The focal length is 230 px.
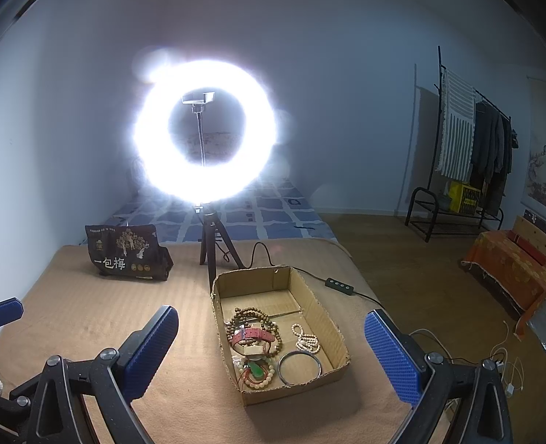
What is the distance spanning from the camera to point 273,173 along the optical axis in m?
1.73

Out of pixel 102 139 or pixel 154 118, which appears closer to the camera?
pixel 154 118

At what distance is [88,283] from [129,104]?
1060 millimetres

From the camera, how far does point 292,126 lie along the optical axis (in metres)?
1.59

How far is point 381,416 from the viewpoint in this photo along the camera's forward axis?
0.21m

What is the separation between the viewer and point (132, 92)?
3.221 feet

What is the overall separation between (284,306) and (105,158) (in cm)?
104.4

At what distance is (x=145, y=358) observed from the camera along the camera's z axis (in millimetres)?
66

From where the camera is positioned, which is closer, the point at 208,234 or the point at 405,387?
the point at 405,387

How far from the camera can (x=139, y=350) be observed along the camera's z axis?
0.07 meters

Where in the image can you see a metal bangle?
[299,367]

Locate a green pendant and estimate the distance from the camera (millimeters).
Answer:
[255, 369], 289 millimeters

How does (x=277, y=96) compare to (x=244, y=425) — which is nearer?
(x=244, y=425)

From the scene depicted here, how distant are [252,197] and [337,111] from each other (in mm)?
1049

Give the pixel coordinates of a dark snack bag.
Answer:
(127,253)

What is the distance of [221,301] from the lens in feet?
1.44

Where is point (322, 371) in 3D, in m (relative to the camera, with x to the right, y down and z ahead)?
(0.080, 0.232, 0.291)

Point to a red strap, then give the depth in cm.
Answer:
(254, 334), 29.0 cm

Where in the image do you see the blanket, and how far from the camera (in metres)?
(103, 313), 0.356 metres

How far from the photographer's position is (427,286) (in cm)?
100.8

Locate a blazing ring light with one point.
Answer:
(204, 131)

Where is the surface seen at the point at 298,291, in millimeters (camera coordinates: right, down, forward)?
(52, 142, 442)

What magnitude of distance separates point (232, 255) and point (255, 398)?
13.76 inches
